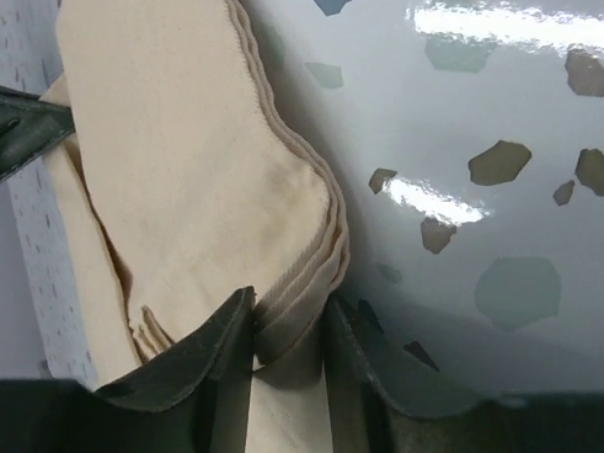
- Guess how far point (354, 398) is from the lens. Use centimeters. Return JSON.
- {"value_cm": 7.6}
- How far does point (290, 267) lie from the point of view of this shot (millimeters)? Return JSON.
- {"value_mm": 135}
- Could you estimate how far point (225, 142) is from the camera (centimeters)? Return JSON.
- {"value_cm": 15.8}
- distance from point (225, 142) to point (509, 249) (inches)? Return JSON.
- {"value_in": 3.7}
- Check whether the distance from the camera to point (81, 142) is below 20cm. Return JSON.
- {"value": false}
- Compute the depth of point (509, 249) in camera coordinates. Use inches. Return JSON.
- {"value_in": 4.0}
